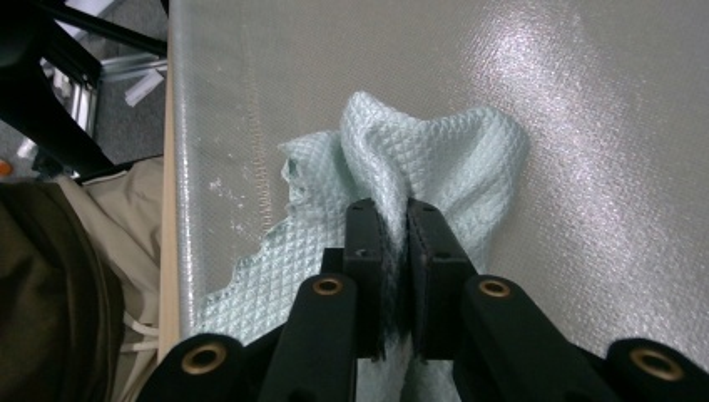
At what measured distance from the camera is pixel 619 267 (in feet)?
0.911

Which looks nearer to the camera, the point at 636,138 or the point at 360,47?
the point at 636,138

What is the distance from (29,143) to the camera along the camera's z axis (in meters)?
1.172

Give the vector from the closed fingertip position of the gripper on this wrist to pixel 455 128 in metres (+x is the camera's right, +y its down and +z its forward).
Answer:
(0.032, -0.036, 0.034)

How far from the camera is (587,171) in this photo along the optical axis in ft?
1.008

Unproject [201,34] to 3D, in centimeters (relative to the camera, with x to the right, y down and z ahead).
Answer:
(-17.5, -19.0, 41.4)

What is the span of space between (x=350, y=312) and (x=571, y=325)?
0.271m

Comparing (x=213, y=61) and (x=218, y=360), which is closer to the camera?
(x=218, y=360)

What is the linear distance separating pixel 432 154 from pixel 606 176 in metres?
0.246

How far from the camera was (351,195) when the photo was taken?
150mm

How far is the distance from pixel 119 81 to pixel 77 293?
3.753ft

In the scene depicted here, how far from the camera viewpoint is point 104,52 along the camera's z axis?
1.277 m

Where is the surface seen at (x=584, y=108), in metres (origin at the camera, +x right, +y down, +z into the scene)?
(0.210, -0.084, 0.329)

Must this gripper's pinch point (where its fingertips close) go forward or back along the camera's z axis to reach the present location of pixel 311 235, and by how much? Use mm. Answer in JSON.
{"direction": "forward", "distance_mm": 25}

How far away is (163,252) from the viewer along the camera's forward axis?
1.073ft

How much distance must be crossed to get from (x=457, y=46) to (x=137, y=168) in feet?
1.276

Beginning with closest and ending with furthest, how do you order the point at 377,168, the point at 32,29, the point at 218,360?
the point at 218,360
the point at 377,168
the point at 32,29

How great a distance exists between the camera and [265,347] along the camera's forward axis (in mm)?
64

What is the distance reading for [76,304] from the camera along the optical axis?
35.2 centimetres

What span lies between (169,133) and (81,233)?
5.72 inches

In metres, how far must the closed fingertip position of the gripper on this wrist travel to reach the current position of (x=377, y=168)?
0.020

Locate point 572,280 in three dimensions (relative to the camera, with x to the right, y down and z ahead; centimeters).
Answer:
(16.8, 6.1, 27.8)

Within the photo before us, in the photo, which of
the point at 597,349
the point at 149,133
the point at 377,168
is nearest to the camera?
the point at 377,168

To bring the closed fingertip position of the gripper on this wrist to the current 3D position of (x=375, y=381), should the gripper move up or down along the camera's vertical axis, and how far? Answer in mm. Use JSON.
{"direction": "down", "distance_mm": 36}

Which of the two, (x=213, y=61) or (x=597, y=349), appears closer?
(x=597, y=349)

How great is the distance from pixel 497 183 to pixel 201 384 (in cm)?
13.8

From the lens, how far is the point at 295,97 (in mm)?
368
